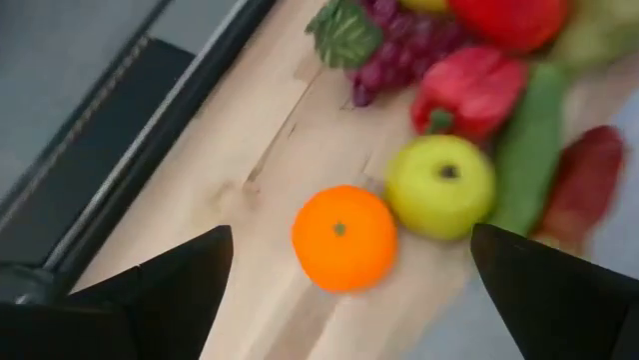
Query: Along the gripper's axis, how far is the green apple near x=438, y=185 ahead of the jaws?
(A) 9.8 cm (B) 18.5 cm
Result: (A) 9.8 cm
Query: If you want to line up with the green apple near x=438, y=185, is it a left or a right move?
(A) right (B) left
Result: (A) right
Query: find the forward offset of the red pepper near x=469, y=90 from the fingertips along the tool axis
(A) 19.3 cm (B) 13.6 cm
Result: (B) 13.6 cm
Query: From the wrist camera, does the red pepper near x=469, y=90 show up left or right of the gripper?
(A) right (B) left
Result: (A) right
